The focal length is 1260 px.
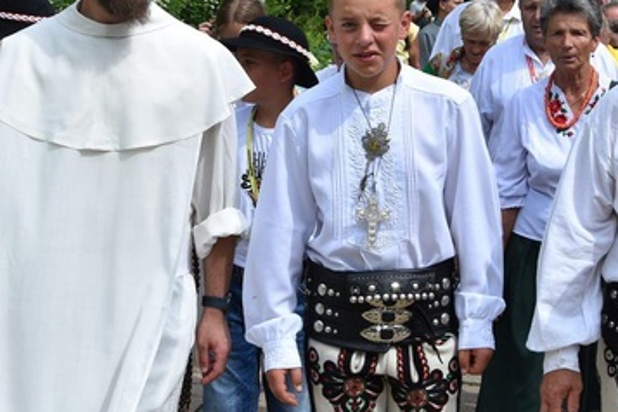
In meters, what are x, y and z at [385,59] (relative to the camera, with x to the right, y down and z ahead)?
(0.23, -0.44, 3.80)

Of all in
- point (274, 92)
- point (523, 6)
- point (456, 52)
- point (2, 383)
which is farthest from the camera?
point (456, 52)

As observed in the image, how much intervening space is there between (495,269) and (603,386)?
0.48 meters

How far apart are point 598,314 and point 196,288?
3.76ft

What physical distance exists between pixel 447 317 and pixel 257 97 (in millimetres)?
1469

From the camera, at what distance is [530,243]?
529 centimetres

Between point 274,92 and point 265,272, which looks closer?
point 265,272

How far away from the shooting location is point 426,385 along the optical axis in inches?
149

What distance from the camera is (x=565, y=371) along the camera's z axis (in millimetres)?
3531

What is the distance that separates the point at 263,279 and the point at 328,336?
26cm

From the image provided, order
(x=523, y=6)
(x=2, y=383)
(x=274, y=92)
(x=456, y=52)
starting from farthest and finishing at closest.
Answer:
(x=456, y=52) → (x=523, y=6) → (x=274, y=92) → (x=2, y=383)

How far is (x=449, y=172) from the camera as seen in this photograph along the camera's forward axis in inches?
152

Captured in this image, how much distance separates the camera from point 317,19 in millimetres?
18242

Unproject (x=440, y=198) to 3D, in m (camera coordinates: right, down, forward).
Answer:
(0.40, -0.02, 3.81)

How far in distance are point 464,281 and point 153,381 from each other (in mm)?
995

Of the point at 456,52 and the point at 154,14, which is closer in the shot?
the point at 154,14

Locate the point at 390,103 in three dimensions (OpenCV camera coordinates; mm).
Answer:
(251, -317, 3865)

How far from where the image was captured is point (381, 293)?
3748 mm

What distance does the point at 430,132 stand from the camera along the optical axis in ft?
12.6

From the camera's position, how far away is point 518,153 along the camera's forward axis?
5323mm

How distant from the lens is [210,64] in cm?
360

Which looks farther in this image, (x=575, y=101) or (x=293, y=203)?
(x=575, y=101)

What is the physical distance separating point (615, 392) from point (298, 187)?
3.69 ft
